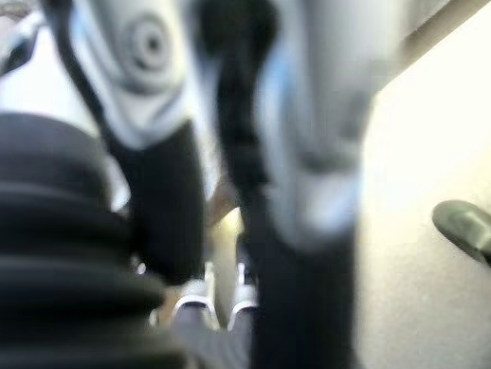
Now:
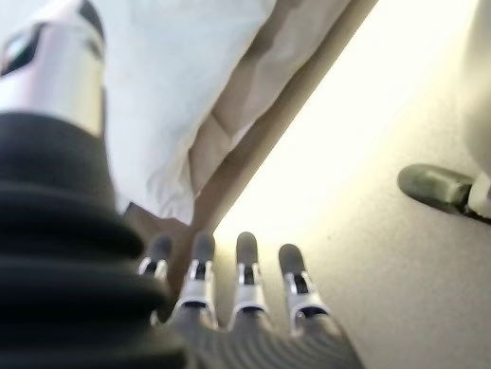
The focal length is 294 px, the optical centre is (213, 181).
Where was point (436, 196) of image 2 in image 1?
[467, 239]
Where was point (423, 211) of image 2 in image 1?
[449, 250]
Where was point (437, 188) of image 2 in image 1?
[472, 231]
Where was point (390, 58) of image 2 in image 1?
[470, 79]
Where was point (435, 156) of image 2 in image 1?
[482, 198]
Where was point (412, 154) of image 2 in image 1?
[459, 189]
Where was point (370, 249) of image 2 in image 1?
[379, 271]
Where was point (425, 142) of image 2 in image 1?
[477, 181]
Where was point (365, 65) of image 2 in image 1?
[440, 81]
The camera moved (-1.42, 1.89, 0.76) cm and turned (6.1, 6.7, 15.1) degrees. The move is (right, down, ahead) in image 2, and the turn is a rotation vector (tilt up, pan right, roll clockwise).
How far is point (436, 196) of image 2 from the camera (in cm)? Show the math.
Match in image 1: (467, 239)
Lens distortion: too large to triangulate
Estimated depth ≈ 52.7 cm
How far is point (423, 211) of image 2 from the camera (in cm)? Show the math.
Match in image 1: (449, 250)
Lens distortion: too large to triangulate
Estimated depth ≈ 54.8 cm
